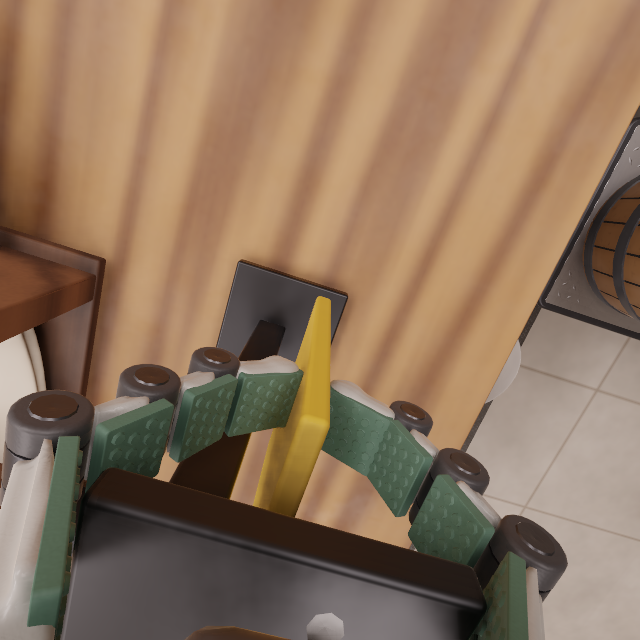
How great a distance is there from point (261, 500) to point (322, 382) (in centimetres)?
5.8

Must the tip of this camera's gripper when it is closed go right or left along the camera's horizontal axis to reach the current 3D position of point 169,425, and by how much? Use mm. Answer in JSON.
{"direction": "left", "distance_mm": 31}

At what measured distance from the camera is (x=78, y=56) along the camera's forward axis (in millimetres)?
242

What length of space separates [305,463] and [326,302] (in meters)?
0.110

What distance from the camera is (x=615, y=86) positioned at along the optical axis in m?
0.238

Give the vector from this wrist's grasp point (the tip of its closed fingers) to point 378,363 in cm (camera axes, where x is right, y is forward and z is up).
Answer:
(5.0, 15.2, -0.8)

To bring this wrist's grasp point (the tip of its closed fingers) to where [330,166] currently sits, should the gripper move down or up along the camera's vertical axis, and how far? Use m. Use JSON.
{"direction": "up", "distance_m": 0.125}

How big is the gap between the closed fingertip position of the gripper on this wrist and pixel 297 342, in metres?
0.139

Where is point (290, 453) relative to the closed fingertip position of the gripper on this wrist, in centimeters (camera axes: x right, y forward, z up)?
(-0.2, -4.5, -0.9)

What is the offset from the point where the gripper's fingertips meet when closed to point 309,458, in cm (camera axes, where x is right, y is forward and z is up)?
(0.3, -4.6, -1.0)

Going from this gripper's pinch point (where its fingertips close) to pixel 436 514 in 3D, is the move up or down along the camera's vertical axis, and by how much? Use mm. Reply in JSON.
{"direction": "down", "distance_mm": 25}

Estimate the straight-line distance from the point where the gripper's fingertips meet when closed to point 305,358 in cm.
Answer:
1.1

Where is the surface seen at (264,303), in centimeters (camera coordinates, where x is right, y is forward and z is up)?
(-3.9, 27.7, 1.2)

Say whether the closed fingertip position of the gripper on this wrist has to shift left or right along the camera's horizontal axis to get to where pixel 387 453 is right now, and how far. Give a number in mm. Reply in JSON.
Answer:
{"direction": "right", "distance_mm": 27}

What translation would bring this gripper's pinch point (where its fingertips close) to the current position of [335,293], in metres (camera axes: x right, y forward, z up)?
(0.017, 0.126, 0.044)

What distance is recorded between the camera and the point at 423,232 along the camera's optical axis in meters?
0.268

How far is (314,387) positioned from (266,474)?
6.9 centimetres

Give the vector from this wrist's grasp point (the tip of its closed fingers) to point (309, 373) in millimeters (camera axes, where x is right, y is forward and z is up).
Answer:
(3, -26, 9)

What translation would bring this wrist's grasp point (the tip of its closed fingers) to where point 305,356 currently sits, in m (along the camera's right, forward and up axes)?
(0.000, 0.005, 0.011)

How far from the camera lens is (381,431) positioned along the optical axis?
12.3 centimetres
